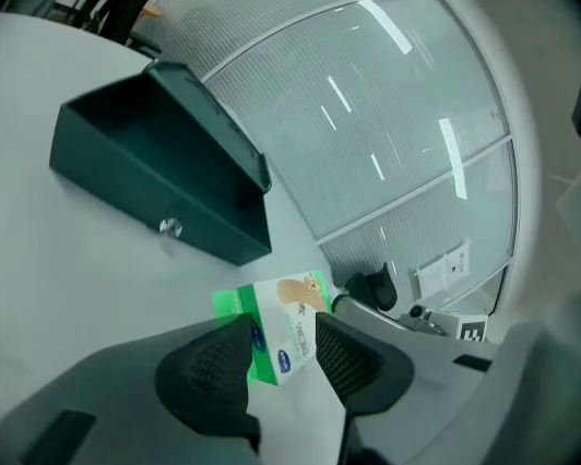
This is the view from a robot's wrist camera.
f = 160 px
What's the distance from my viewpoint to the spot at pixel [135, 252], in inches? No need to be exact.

It's 4 in away.

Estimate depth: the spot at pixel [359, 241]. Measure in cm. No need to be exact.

The spot at pixel [359, 241] sits about 98 cm away.

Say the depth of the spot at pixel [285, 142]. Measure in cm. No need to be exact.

Its depth is about 80 cm.

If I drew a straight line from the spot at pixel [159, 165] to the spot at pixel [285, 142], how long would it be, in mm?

About 754 mm, straight-line.

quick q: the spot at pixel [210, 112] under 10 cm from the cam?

nope

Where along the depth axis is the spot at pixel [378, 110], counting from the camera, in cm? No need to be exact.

Approximately 69 cm.

